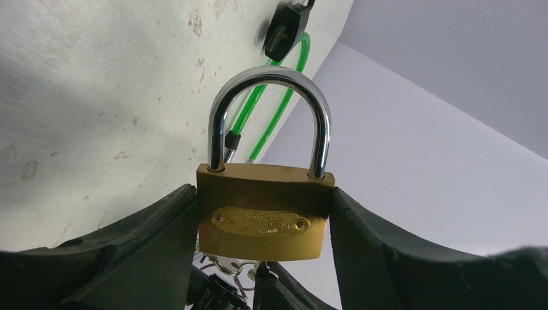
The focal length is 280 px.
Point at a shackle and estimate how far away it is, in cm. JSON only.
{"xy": [265, 74], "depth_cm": 12.0}
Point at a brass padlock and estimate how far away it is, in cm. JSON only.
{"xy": [263, 201], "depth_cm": 13.5}
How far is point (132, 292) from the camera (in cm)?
7.5
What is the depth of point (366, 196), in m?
0.854
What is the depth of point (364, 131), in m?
0.882
